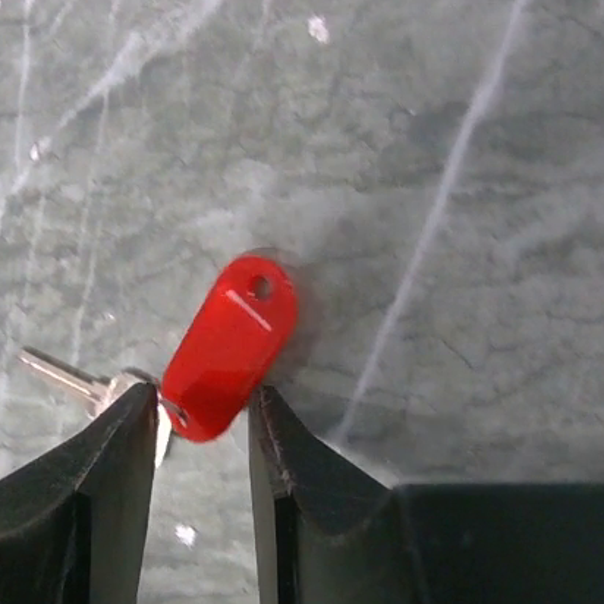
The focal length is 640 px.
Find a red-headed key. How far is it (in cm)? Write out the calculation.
Position in the image: (241, 330)
Edges: (191, 325), (265, 372)
Apparent size = √((265 - 191)² + (372 - 325)²) = 88 px
Real size ≈ 2.0 cm
Depth = focal length × real size / apparent size = 640 × 2.0 / 88 = 14.5 cm
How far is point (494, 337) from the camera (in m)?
0.126
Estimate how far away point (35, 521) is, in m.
0.068
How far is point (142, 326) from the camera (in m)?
0.163
